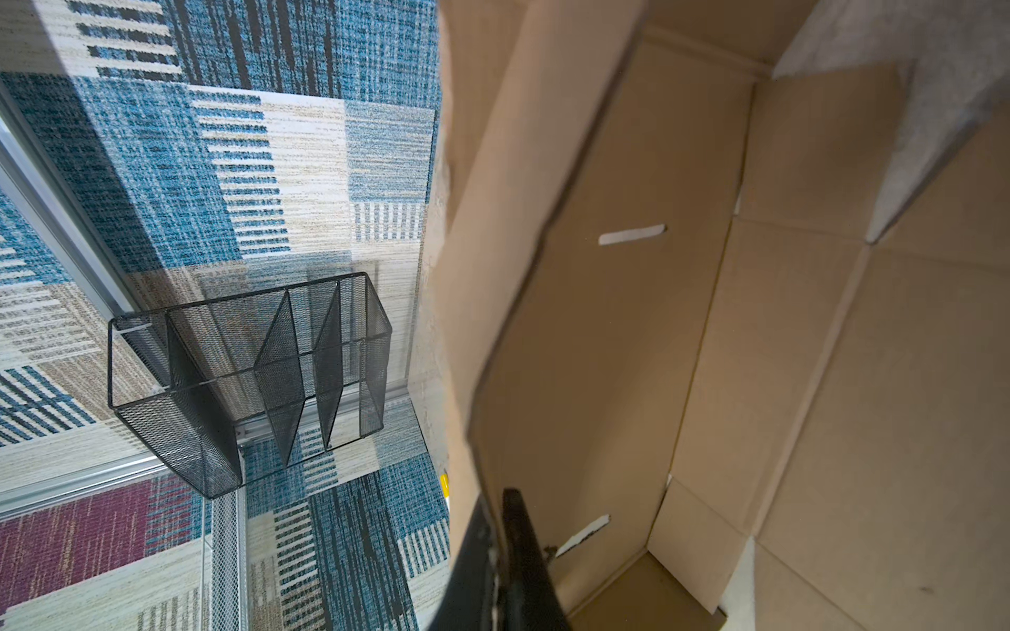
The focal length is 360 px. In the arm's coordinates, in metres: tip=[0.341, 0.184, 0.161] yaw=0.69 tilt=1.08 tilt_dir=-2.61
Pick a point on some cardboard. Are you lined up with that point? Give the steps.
Cardboard: pixel (822, 119)
Going straight down, the gripper lands at: (776, 378)
Error right in the picture ≈ -0.006 m (measured parallel to the ground, though from here the point appears right of the landing spot)
Error up in the picture ≈ 0.098 m
Picture right, in the arm's axes = (cos(yaw), sin(yaw)) = (cos(0.69), sin(0.69)) = (0.771, 0.637)
Picture up, in the arm's axes = (-sin(yaw), cos(yaw)) = (-0.637, 0.771)
Move = error right * picture right + error up * picture up = -0.006 * (0.771, 0.637) + 0.098 * (-0.637, 0.771) = (-0.067, 0.072) m
Target = tip + move = (0.341, 0.184) + (-0.067, 0.072) = (0.274, 0.256) m
Distance to move = sqrt((-0.067)^2 + 0.072^2) = 0.098 m
Lined up (within 0.02 m)? 0.098 >= 0.02, so no
